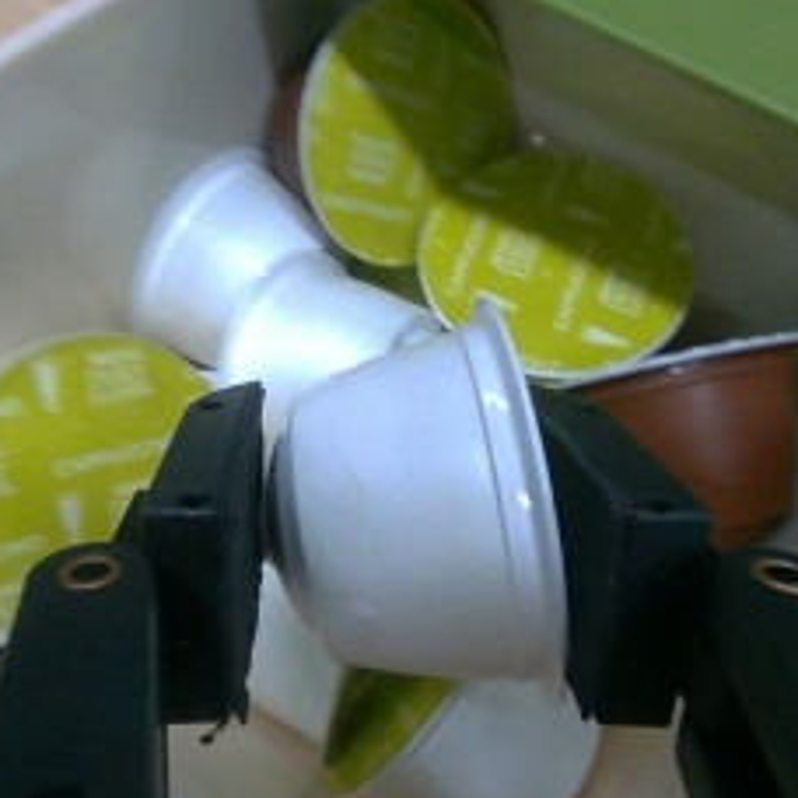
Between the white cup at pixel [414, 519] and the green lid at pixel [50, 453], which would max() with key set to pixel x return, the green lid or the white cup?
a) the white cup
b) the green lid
a
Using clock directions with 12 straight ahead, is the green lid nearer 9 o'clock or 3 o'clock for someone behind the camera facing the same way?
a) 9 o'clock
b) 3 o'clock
a
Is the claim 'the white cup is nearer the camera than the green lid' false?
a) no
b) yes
a
